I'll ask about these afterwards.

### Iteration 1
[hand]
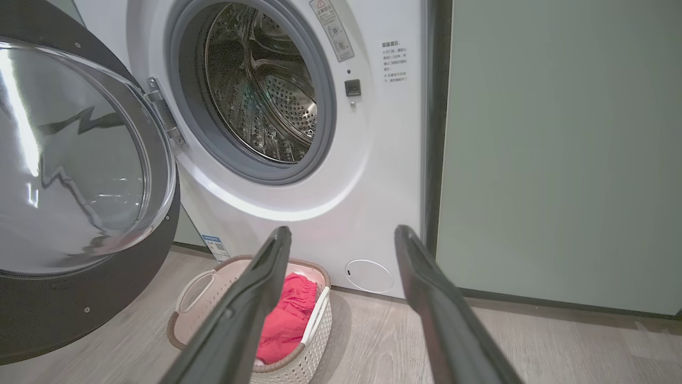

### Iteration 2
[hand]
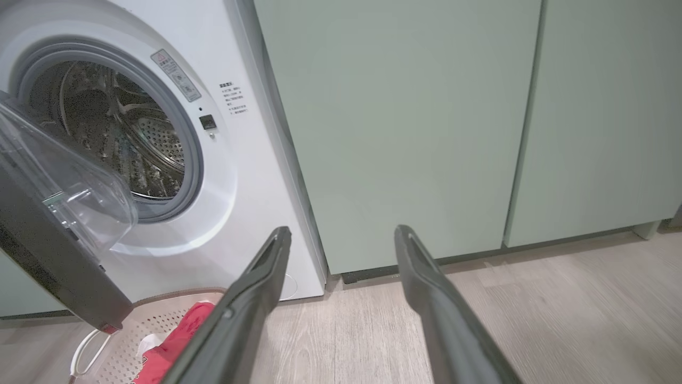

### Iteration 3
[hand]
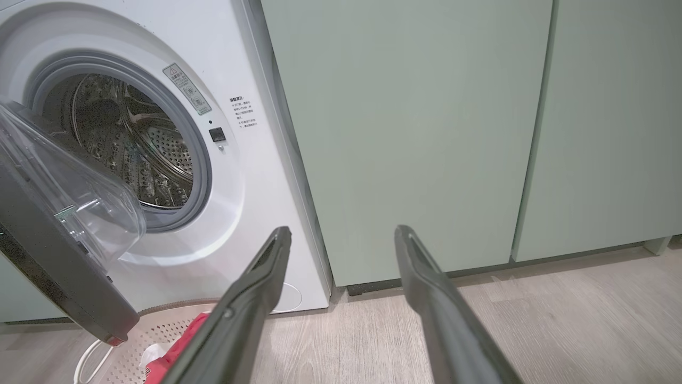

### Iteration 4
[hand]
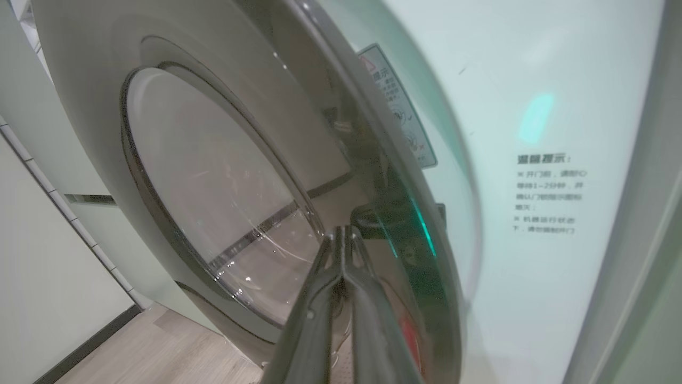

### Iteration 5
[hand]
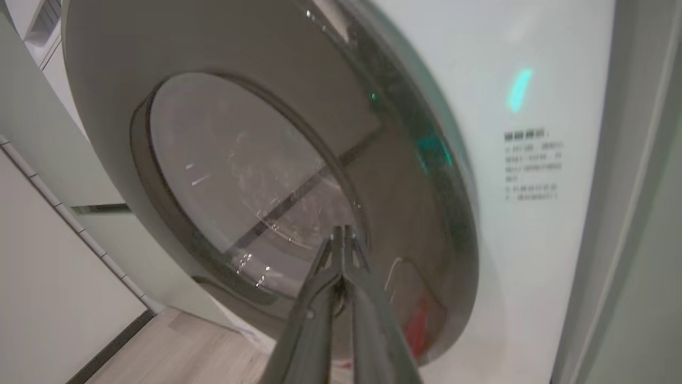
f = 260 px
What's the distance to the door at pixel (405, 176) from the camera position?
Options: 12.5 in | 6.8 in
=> 6.8 in
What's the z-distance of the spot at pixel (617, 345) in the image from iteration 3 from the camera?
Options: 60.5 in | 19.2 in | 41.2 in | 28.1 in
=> 19.2 in
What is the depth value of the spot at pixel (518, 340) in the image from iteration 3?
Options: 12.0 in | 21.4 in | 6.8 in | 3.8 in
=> 21.4 in
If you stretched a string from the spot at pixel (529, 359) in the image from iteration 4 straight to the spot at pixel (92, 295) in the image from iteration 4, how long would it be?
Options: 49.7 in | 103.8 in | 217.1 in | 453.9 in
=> 49.7 in
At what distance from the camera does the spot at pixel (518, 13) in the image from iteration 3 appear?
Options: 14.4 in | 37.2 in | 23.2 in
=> 14.4 in
